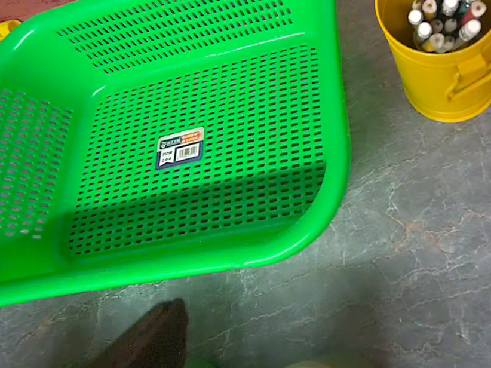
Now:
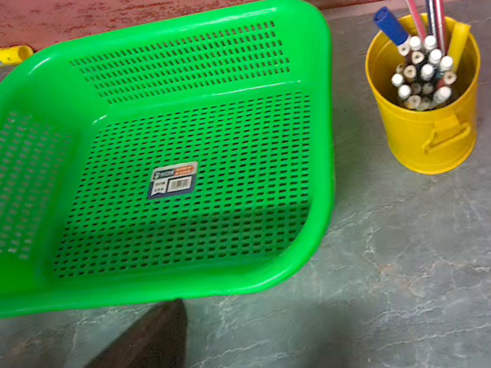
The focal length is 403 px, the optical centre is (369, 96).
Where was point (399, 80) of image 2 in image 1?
[417, 18]
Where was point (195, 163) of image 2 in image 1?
[201, 129]
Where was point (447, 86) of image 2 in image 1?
[476, 19]
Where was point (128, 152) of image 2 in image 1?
[131, 123]
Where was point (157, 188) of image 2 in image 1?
[165, 158]
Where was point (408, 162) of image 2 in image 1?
[428, 112]
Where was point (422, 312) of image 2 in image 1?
[453, 268]
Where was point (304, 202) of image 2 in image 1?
[319, 162]
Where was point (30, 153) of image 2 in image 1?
[29, 132]
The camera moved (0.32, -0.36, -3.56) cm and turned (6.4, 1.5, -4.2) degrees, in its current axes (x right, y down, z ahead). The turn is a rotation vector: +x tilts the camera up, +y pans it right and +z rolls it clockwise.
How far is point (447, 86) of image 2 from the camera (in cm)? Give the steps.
Same point in image 1: (476, 19)
Lens distortion: small, but non-square pixels can throw off triangulation
Depth by eye ≈ 24.0 cm
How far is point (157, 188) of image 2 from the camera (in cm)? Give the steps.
Same point in image 1: (165, 158)
Lens distortion: small, but non-square pixels can throw off triangulation
Depth by eye ≈ 44.1 cm
